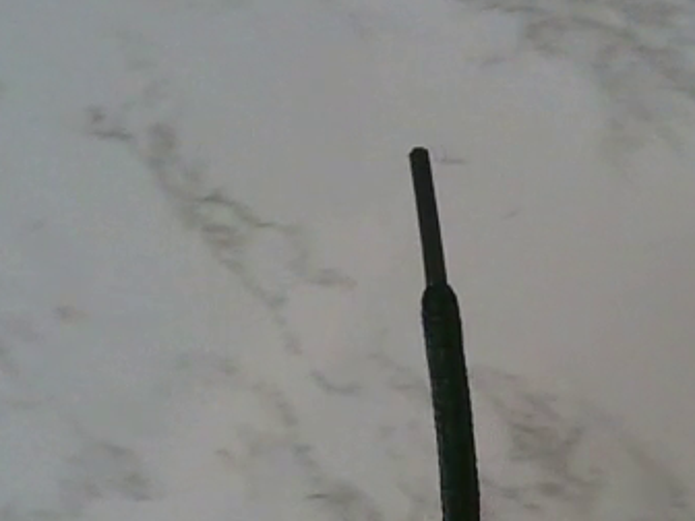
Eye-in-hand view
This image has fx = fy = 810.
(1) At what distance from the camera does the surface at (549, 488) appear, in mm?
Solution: Roughly 216 millimetres.
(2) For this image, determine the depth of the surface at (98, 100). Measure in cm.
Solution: The surface at (98, 100) sits about 27 centimetres away.
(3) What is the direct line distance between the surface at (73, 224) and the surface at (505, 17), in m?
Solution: Roughly 0.15 metres in a straight line.
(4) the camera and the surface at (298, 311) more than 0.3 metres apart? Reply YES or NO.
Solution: NO
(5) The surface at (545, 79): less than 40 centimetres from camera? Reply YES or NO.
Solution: YES
